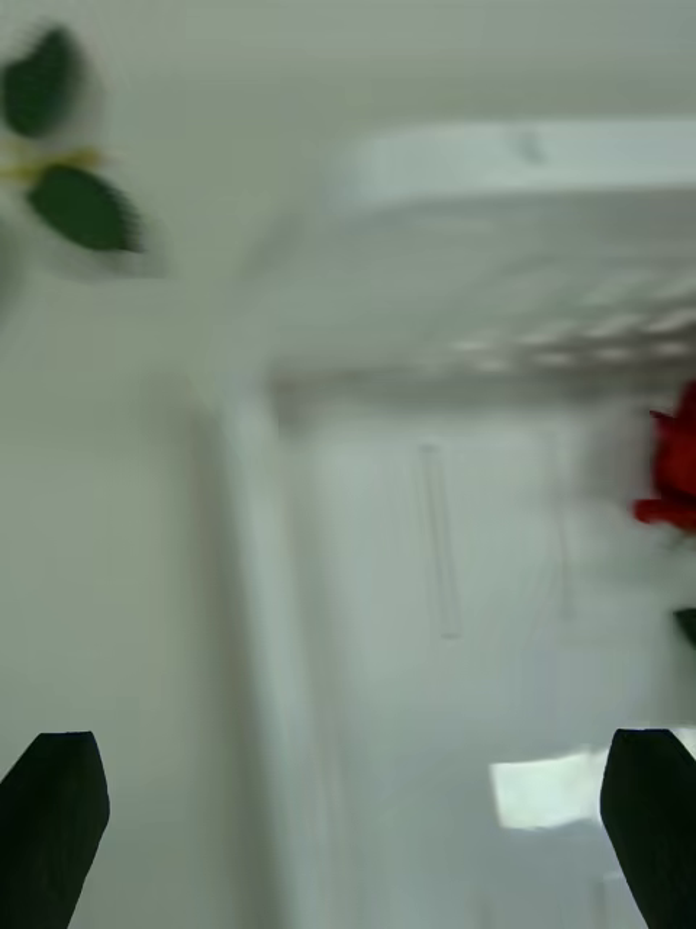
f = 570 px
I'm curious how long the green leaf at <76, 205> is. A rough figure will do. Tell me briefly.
Roughly 4 cm at its longest.

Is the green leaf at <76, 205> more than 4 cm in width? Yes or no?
no

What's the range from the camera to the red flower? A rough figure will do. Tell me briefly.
22 cm.

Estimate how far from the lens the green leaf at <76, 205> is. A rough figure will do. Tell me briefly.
Its depth is about 21 cm.

